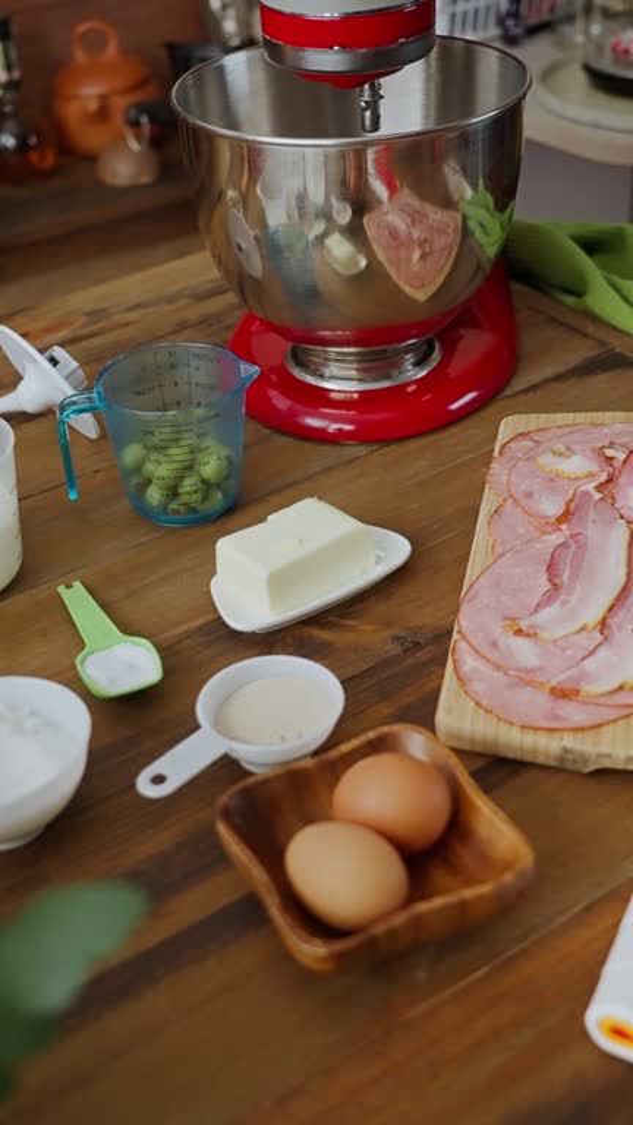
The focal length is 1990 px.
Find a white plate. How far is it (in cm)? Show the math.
Pixel: (383, 567)
Edge pixels: (226, 623), (411, 551)
Size in the image = sqrt((411 - 226)^2 + (623 - 551)^2) = 199 px
Physical size ≈ 10.7 cm
Depth = focal length * physical size / size in the image = 1990 * 10.7 / 199 = 107.0 cm
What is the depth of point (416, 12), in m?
1.073
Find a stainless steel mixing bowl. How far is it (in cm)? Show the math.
Pixel: (355, 188)
Edge pixels: (197, 202), (516, 176)
Size in the image = sqrt((516 - 197)^2 + (202 - 176)^2) = 320 px
Physical size ≈ 18.5 cm
Depth = focal length * physical size / size in the image = 1990 * 18.5 / 320 = 115.0 cm
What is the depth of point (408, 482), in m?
1.170
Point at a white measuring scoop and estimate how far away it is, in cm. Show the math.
Pixel: (242, 752)
Edge pixels: (137, 784), (334, 676)
Size in the image = sqrt((334 - 137)^2 + (784 - 676)^2) = 225 px
Physical size ≈ 10.8 cm
Depth = focal length * physical size / size in the image = 1990 * 10.8 / 225 = 95.5 cm
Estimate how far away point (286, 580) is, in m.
1.043
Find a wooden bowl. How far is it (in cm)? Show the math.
Pixel: (435, 873)
Edge pixels: (219, 832), (532, 870)
Size in the image = sqrt((532 - 219)^2 + (870 - 832)^2) = 315 px
Physical size ≈ 14.1 cm
Depth = focal length * physical size / size in the image = 1990 * 14.1 / 315 = 89.1 cm
